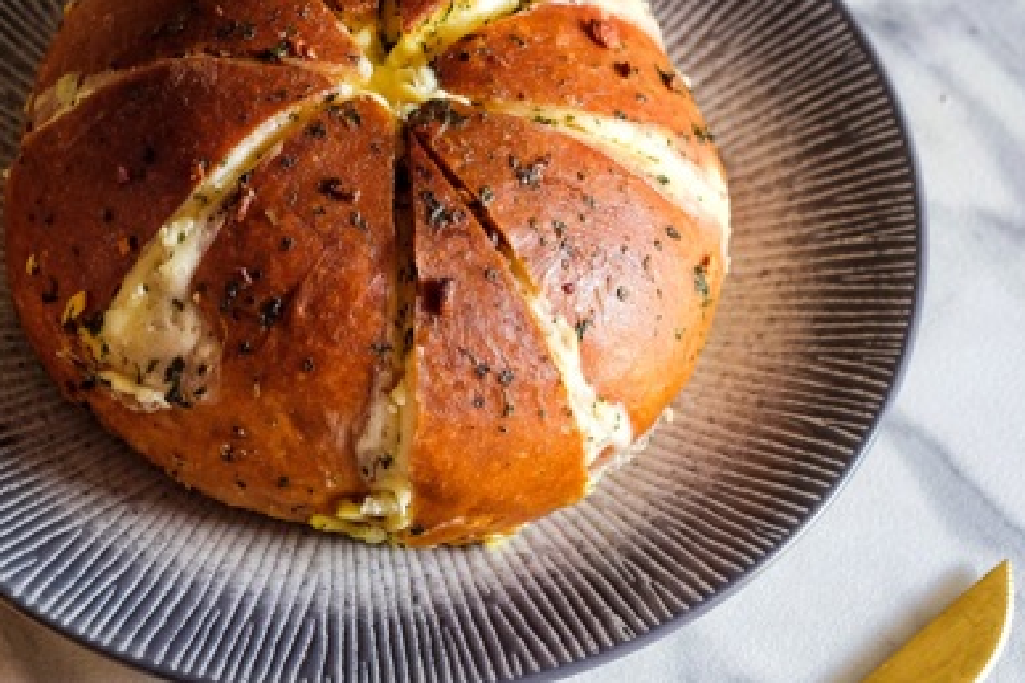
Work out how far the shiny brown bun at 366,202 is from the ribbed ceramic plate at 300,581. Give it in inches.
2.9in
